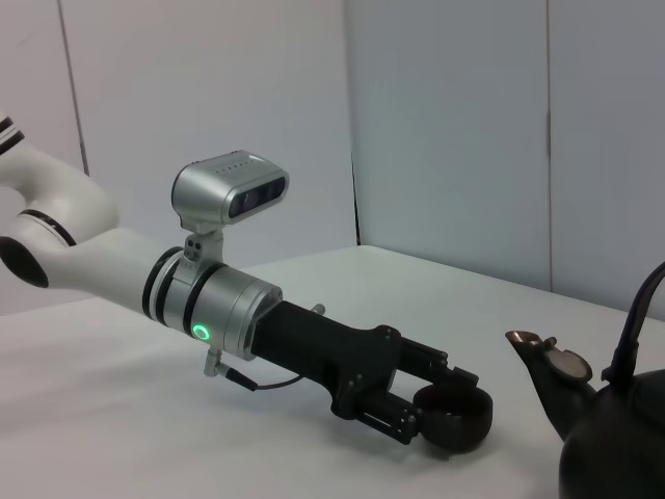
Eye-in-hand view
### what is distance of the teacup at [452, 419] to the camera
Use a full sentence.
The teacup at [452, 419] lies at roughly 38.9cm from the camera.

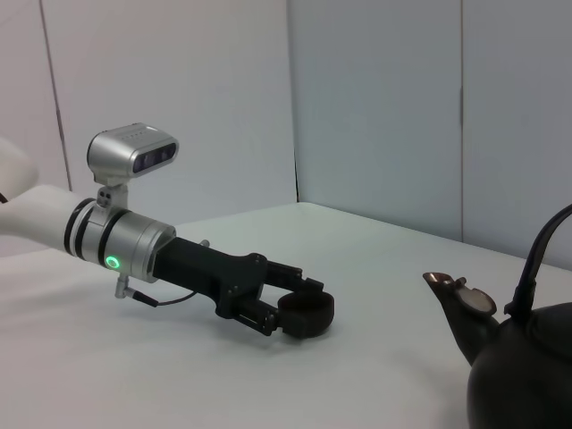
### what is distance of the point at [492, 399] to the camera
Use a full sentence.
The point at [492, 399] lies at roughly 25.9cm from the camera.

